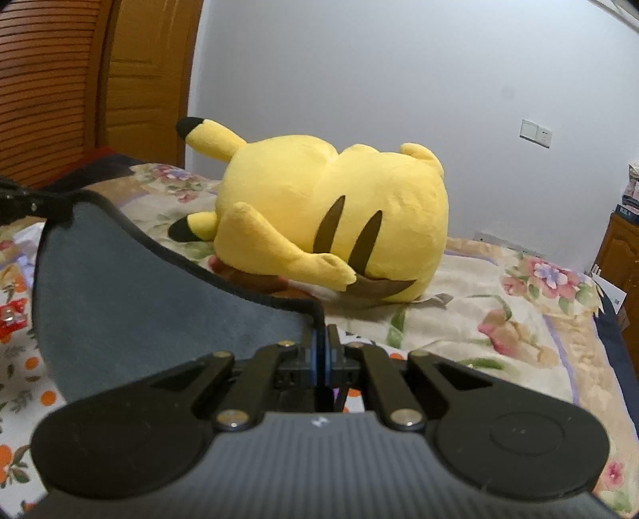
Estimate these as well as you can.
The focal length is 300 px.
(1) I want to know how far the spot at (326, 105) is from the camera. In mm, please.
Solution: 1358 millimeters
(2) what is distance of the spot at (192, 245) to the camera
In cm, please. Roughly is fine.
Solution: 52 centimeters
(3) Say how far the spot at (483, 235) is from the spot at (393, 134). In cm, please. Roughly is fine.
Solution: 68 centimeters
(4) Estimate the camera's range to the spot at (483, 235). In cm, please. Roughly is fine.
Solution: 134 centimeters
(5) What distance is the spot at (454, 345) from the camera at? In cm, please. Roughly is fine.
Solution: 38 centimeters
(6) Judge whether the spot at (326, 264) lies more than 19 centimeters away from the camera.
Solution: yes
